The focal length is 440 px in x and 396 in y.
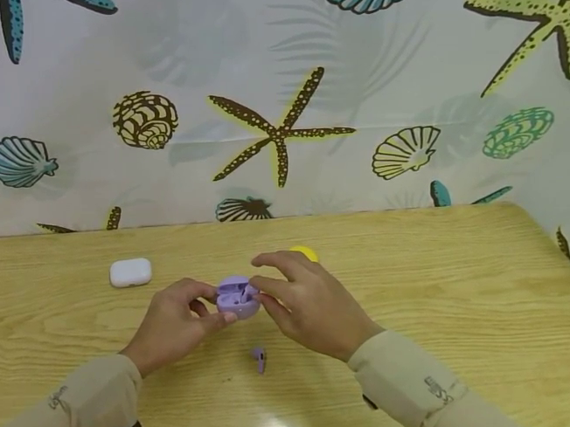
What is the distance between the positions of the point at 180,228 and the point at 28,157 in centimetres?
26.7

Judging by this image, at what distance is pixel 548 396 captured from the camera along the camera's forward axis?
58.8 cm

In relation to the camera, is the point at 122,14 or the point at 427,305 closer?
the point at 122,14

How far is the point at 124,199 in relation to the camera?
24.85 inches

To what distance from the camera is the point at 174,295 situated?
1.504 ft

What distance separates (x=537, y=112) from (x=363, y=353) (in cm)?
45.5

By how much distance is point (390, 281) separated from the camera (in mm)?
663

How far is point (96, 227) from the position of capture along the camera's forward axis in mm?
662

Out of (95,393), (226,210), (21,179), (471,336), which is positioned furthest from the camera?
(226,210)

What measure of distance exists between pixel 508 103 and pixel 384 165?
17.0cm

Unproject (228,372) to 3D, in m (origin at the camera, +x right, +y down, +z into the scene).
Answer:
(-0.070, 0.213, 0.545)

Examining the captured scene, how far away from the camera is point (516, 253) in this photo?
736mm

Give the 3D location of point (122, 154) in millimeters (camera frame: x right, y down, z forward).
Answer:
(-216, -87, 554)

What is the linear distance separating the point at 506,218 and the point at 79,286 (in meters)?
0.672

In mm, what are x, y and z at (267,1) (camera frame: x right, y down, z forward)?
(-17, -240, 438)

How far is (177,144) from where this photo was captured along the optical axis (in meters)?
0.566

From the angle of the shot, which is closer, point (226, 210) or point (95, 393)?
point (95, 393)

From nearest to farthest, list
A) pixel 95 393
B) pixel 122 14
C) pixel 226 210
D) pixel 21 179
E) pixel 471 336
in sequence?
pixel 95 393, pixel 122 14, pixel 21 179, pixel 471 336, pixel 226 210

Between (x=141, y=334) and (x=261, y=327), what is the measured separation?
190 mm

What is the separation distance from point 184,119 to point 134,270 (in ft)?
0.822

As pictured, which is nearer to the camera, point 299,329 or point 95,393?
point 95,393

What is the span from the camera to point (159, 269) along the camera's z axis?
627 millimetres

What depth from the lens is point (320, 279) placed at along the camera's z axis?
44.0 cm
